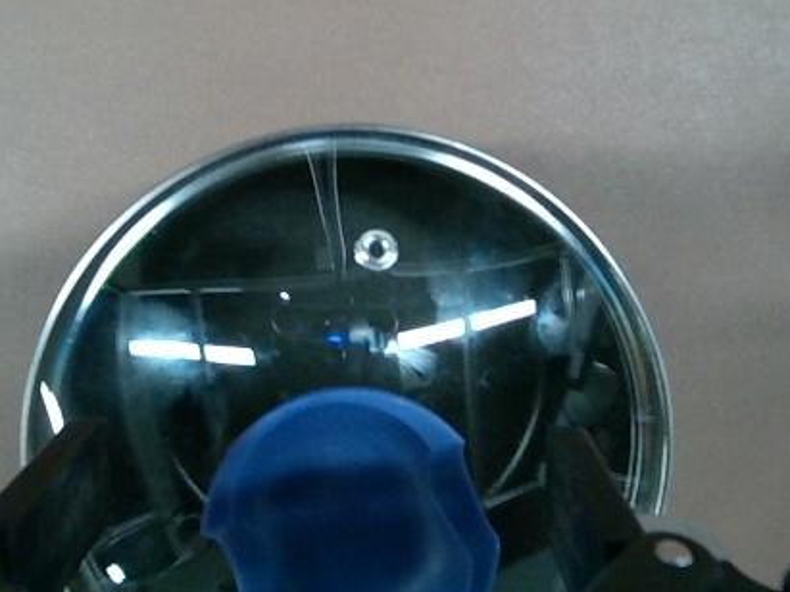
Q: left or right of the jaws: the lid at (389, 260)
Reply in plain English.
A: In this image, the lid at (389, 260) sits on the gripper's right.
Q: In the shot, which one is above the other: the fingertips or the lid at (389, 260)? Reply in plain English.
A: In the shot, the lid at (389, 260) is above the fingertips.
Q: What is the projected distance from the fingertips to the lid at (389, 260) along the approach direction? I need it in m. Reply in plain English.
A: The remaining forward travel before the fingers are even with the lid at (389, 260) is 0.039 meters.
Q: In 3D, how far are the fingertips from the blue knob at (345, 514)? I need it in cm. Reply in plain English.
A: The Euclidean distance from the gripper fingertips to the blue knob at (345, 514) is 1.7 centimeters.
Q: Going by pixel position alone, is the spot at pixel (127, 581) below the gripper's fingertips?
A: Yes.
